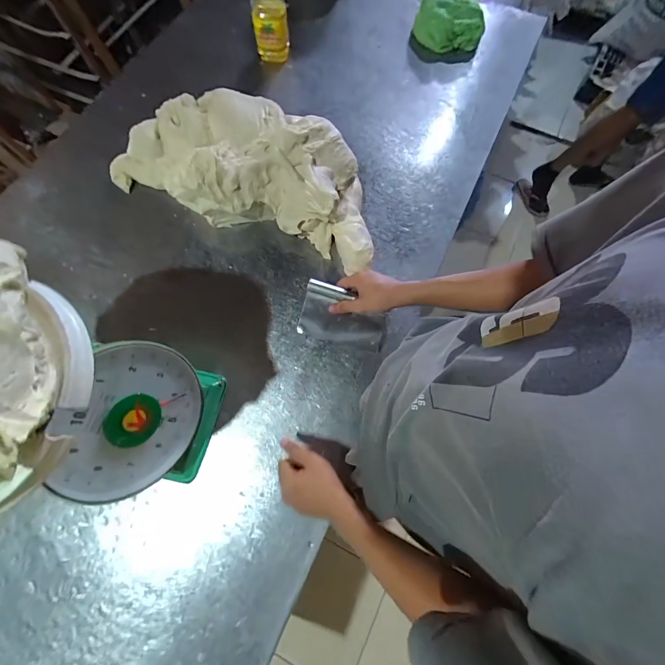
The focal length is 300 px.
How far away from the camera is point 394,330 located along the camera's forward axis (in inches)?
22.79

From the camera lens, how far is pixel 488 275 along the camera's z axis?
0.446m

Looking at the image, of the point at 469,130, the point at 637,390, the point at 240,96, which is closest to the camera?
the point at 637,390

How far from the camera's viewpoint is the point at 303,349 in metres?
0.556

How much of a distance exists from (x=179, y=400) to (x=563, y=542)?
47.4cm

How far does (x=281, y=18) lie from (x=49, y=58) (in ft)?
5.041

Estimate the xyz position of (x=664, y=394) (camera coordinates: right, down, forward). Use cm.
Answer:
(14.2, 2.7, 13.1)

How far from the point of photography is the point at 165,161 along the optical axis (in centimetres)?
58.9

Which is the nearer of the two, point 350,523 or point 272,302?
point 350,523

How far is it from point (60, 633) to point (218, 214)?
0.701 meters

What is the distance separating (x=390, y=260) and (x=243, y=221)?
0.315 meters

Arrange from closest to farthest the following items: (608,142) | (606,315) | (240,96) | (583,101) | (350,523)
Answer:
1. (606,315)
2. (350,523)
3. (240,96)
4. (608,142)
5. (583,101)

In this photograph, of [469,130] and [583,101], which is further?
[583,101]

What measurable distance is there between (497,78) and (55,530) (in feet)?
4.460

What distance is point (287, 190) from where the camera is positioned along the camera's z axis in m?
0.562

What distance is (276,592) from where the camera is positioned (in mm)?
447

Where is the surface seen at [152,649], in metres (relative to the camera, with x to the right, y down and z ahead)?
(-0.253, 0.446, 0.428)

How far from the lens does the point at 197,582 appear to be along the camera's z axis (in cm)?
45.2

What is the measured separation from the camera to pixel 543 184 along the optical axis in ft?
5.710

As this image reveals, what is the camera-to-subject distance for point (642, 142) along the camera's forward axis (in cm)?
154.7

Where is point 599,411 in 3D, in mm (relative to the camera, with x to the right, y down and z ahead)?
(127, 38, 145)

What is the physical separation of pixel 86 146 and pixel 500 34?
3.602 ft

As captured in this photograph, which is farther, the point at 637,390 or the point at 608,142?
the point at 608,142
